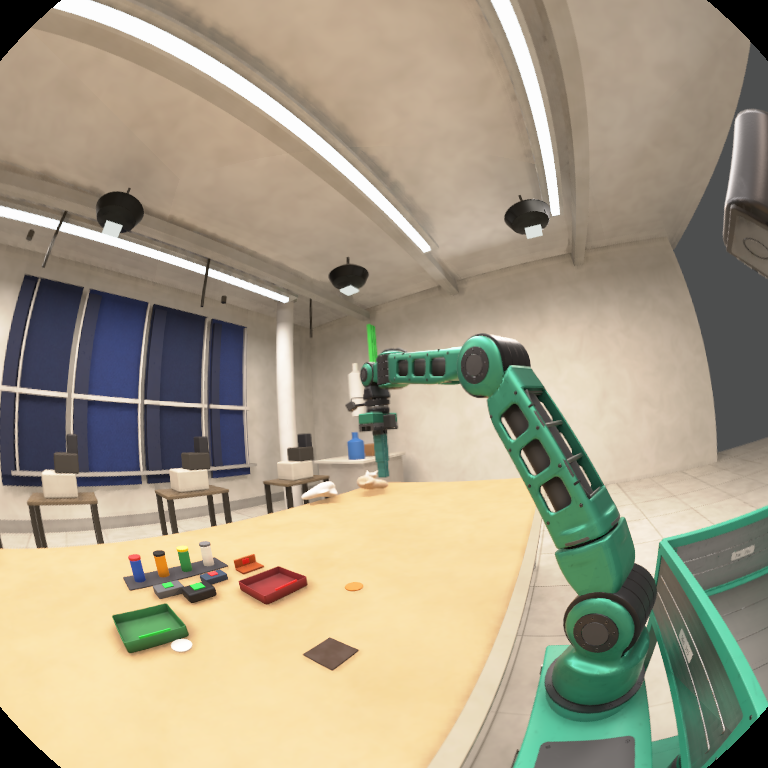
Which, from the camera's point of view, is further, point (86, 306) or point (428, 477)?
point (428, 477)

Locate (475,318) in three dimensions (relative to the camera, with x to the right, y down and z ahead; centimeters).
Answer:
(163.5, -117.1, 515.5)

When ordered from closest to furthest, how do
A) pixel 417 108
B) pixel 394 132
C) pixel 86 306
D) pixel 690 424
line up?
pixel 417 108 → pixel 394 132 → pixel 86 306 → pixel 690 424

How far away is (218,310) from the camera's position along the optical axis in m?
5.09

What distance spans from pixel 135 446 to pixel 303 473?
2.65 m

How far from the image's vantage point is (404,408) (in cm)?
574.2

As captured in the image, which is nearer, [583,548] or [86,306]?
[583,548]

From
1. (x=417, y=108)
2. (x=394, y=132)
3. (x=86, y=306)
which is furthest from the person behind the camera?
(x=86, y=306)

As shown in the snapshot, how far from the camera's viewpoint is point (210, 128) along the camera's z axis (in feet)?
5.60

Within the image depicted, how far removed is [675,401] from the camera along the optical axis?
10.445ft

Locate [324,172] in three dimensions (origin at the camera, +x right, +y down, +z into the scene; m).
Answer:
(-0.566, -2.011, 2.352)

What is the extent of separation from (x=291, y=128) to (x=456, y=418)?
479.4 centimetres

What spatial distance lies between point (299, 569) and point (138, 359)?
444.4 cm

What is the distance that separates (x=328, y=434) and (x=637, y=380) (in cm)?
619.7

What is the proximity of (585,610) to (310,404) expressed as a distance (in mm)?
6978

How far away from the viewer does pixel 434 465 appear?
5.31 m

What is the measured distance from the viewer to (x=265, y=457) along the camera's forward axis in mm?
5580

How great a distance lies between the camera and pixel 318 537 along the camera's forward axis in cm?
132.4

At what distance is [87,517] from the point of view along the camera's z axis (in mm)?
2455

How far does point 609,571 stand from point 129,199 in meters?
3.44

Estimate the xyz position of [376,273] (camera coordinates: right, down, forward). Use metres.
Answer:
(-0.129, -1.901, 4.970)

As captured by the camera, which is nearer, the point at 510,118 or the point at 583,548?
the point at 583,548

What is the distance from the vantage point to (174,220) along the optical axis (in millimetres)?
2754
